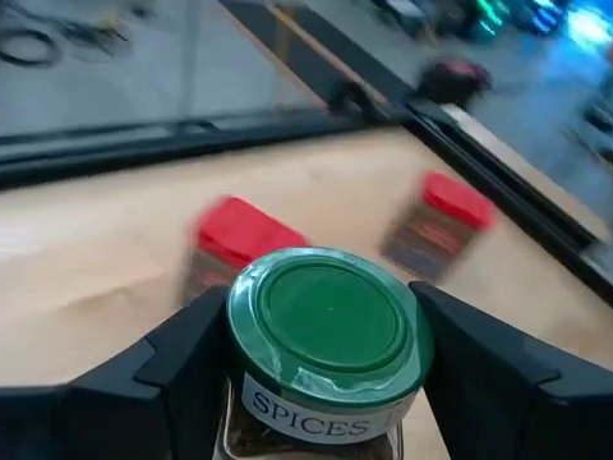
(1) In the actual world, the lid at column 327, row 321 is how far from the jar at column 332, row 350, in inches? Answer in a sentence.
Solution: The real-world distance between the lid at column 327, row 321 and the jar at column 332, row 350 is approximately 0.3 in.
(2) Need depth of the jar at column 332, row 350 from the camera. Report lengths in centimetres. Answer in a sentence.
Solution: Looking through the camera, the jar at column 332, row 350 is about 7.9 cm away.
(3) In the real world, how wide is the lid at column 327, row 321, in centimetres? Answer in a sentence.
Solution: For the lid at column 327, row 321, the width is 4.3 cm.
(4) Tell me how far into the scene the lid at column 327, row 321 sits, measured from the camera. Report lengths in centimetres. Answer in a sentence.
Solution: The z-distance from the camera to the lid at column 327, row 321 is 8.5 cm.
